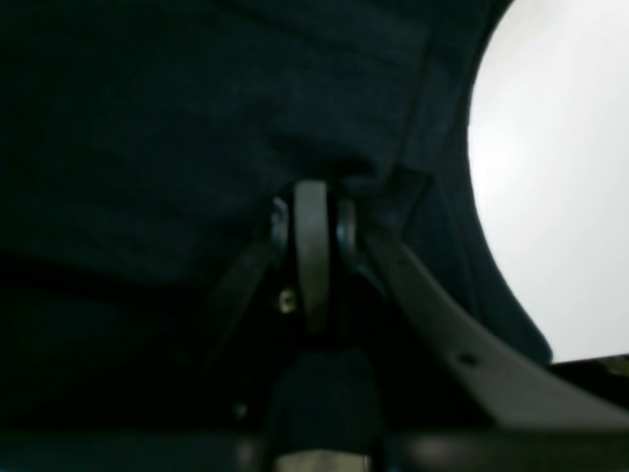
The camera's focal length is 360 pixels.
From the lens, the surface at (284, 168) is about 5.3 in away.
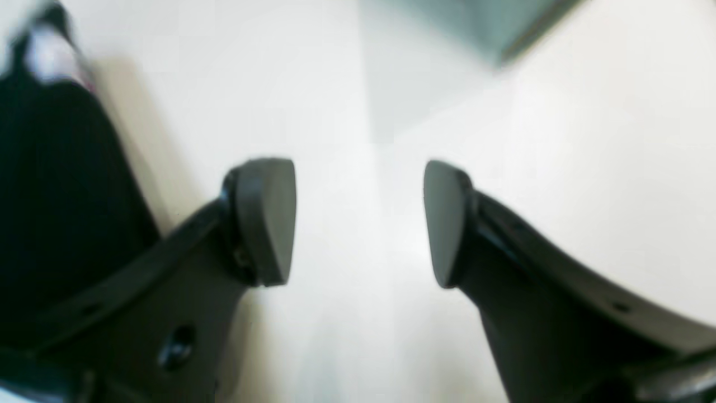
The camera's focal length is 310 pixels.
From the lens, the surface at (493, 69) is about 11.6 in away.
